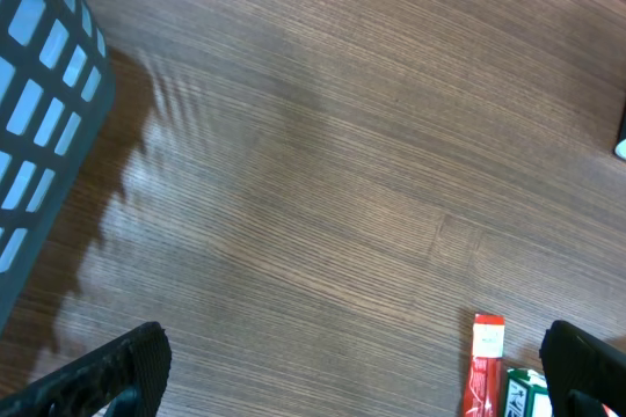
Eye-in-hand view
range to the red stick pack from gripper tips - 24.9 cm
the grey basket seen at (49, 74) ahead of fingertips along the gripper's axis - 12.9 cm
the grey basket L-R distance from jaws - left: 15.7 cm
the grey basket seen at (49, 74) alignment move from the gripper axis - left: 15.7 cm, up: 5.0 cm
